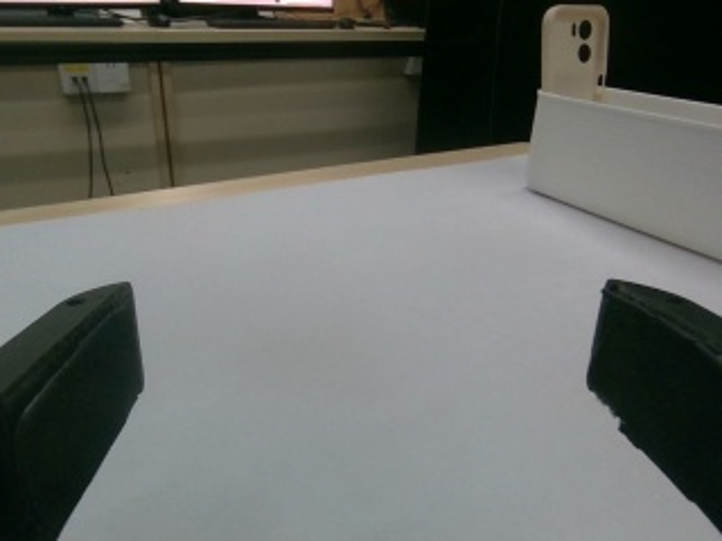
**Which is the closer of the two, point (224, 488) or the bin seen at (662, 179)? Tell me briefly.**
Point (224, 488) is in front.

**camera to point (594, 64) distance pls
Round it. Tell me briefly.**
About 50 centimetres.

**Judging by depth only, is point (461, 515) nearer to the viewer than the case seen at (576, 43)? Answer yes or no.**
Yes

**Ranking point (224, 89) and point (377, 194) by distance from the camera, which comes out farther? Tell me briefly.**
My answer is point (224, 89).

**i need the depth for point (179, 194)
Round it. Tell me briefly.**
Around 49 centimetres.

